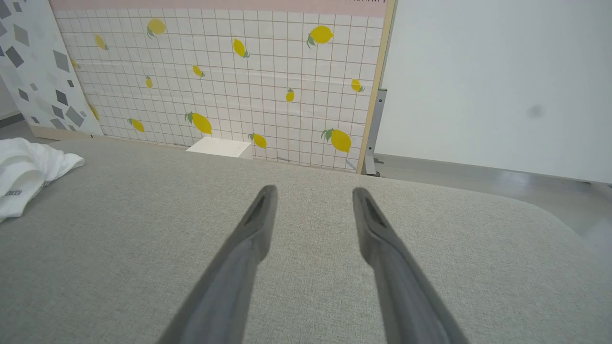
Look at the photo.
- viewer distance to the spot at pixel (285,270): 25.0 centimetres
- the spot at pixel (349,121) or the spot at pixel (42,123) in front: the spot at pixel (349,121)
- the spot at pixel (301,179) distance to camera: 40.4 centimetres
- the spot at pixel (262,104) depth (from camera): 90.6 centimetres
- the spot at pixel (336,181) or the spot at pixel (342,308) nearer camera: the spot at pixel (342,308)
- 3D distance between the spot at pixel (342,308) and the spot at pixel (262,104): 81.2 centimetres
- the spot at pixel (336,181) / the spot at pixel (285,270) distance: 19.6 centimetres
